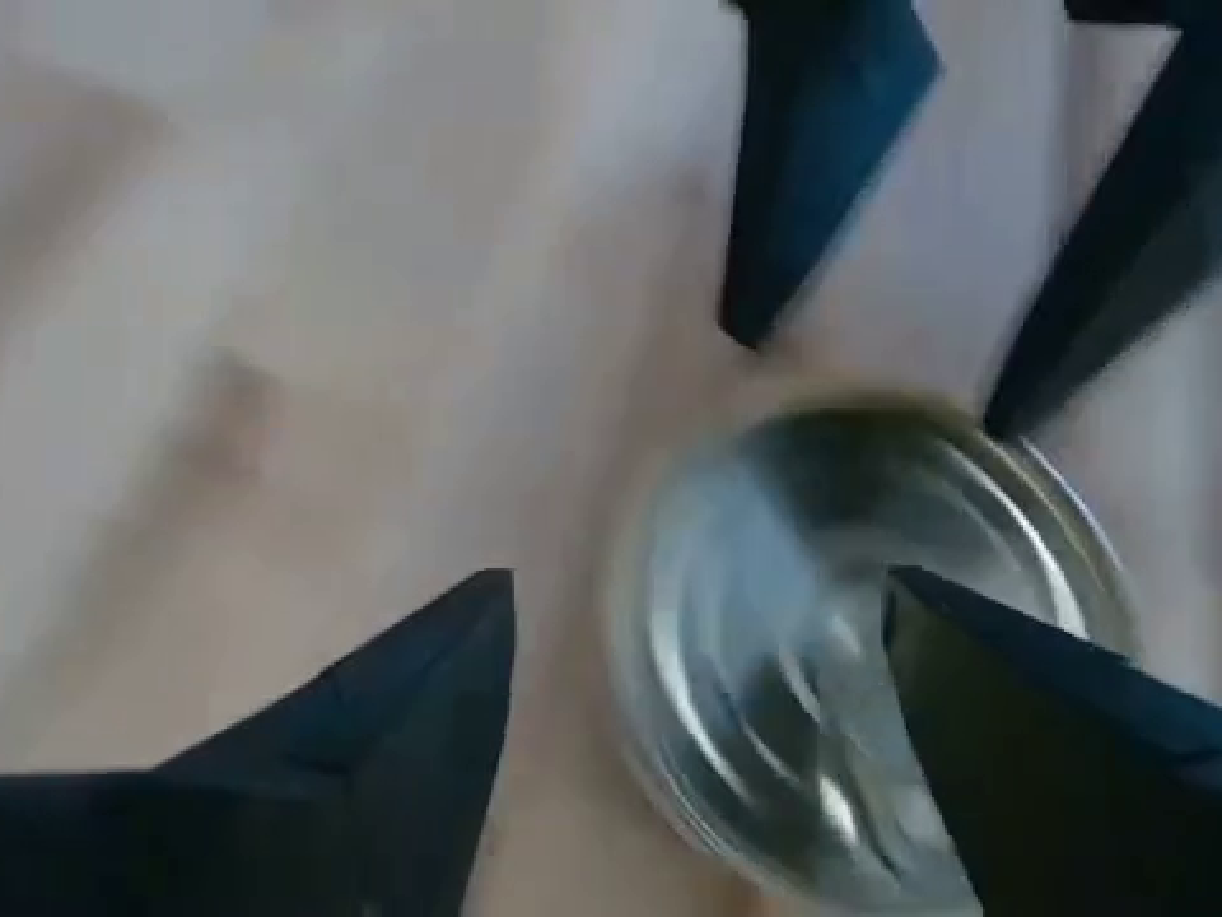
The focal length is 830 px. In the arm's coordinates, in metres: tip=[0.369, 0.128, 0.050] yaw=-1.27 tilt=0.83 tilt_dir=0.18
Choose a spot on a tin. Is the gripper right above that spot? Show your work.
Tin: at (859, 648)
Where the gripper would land: (669, 660)
Offset right in the picture ≈ 0.035 m
Offset up in the picture ≈ 0.004 m
Picture right, in the arm's axes = (cos(yaw), sin(yaw)) = (cos(-1.27), sin(-1.27)) = (0.296, -0.955)
Picture up, in the arm's axes = (-sin(yaw), cos(yaw)) = (0.955, 0.296)
Move = offset right × picture right + offset up × picture up = 0.035 × (0.296, -0.955) + 0.004 × (0.955, 0.296) = (0.014, -0.032) m
New position = tip + move = (0.369, 0.128) + (0.014, -0.032) = (0.383, 0.096) m
Length of the move = √(0.014² + (-0.032)²) = 0.035 m
Lined up (within 0.02 m)? 0.035 ≥ 0.02, so no
